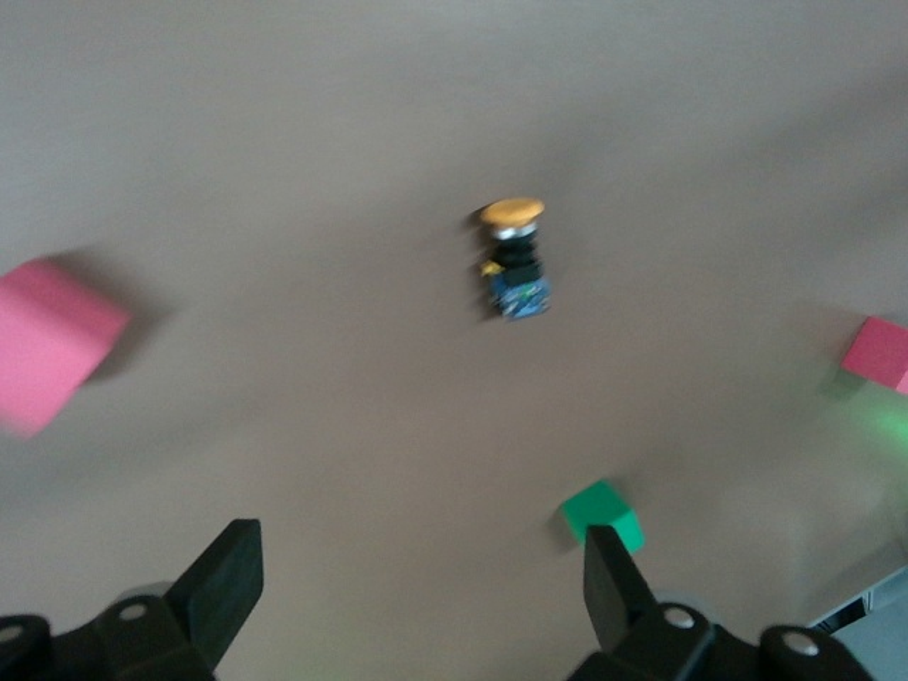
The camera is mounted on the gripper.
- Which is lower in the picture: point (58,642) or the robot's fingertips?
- Point (58,642).
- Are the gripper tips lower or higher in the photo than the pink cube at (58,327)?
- Lower.
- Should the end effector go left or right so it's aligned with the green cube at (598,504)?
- Right.
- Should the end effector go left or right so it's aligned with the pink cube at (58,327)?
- Left.
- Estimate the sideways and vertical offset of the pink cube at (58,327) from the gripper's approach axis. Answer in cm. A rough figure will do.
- Left by 19cm, up by 6cm.
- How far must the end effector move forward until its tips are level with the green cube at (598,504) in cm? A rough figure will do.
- Around 34cm.
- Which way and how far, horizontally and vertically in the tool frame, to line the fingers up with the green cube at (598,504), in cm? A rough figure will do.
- Right by 14cm, down by 11cm.
